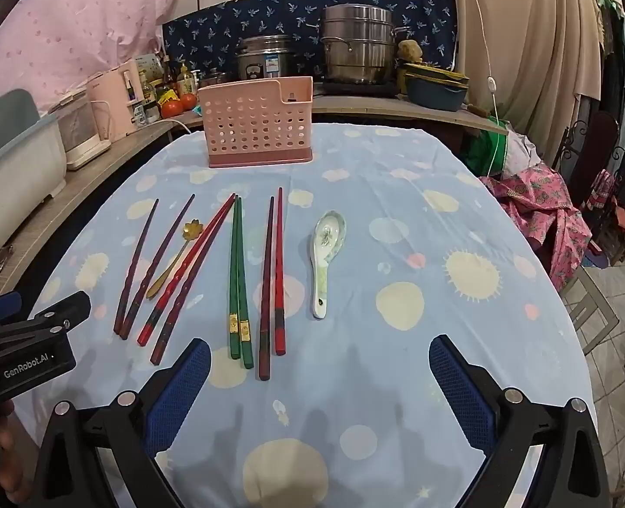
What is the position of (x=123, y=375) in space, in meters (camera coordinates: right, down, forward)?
(-0.161, 0.099, 0.169)

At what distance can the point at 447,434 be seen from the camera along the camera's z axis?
0.133 m

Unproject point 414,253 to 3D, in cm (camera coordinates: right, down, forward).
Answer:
(10.4, -0.1, 26.2)

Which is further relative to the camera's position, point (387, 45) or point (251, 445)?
point (387, 45)

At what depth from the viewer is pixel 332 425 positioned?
147 millimetres

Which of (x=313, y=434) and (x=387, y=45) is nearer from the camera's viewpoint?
(x=313, y=434)

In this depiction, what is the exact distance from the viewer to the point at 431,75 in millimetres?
651

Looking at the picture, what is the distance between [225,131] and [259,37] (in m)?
0.721

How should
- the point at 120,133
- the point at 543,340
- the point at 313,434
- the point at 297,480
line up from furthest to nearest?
1. the point at 120,133
2. the point at 543,340
3. the point at 313,434
4. the point at 297,480

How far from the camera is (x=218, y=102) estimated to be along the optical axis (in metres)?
0.361

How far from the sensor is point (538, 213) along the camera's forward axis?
65.5 centimetres

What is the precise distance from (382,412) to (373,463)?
37 mm

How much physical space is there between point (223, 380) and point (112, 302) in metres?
0.162

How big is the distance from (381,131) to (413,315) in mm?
506

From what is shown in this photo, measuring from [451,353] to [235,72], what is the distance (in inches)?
56.95

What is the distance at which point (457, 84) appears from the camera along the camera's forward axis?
2.120ft

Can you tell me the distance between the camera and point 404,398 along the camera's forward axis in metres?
0.158

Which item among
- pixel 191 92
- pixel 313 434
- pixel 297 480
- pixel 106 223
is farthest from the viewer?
pixel 191 92

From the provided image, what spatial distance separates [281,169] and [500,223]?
1.101 feet

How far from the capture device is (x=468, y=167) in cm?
87.8

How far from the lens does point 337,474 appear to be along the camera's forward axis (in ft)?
0.399

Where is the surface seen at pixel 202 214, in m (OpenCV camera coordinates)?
(-0.144, -0.053, 0.330)

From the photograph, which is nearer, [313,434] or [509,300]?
[313,434]
